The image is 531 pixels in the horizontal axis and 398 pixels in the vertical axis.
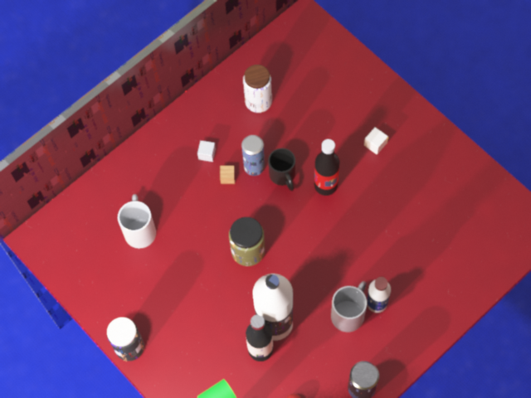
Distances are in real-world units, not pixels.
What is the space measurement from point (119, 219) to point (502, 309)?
1398mm

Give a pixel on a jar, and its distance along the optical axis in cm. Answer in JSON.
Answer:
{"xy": [257, 88], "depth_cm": 277.4}

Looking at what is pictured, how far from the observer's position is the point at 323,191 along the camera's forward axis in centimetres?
277.5

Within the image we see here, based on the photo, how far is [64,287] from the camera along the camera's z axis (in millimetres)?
2717

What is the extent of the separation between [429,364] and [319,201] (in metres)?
0.49

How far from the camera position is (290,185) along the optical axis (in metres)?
2.74

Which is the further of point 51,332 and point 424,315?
point 51,332

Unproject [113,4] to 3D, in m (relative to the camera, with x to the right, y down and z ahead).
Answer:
(-0.546, -0.697, 3.959)

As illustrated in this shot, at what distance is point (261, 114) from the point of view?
2892 mm

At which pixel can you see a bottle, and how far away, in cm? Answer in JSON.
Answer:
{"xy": [259, 339], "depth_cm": 248.6}

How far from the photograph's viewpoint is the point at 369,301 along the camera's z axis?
8.626 ft

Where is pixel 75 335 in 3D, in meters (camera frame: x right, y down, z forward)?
(-0.599, 0.430, 3.478)

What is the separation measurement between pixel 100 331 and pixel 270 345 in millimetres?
427

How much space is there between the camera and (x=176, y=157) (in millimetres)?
2849

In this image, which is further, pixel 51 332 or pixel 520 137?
pixel 520 137

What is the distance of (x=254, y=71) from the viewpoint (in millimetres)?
2782

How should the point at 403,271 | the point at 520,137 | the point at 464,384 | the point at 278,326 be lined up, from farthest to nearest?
1. the point at 520,137
2. the point at 464,384
3. the point at 403,271
4. the point at 278,326

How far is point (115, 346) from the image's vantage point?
2.53 m

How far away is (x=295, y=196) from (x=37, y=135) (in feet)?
2.17
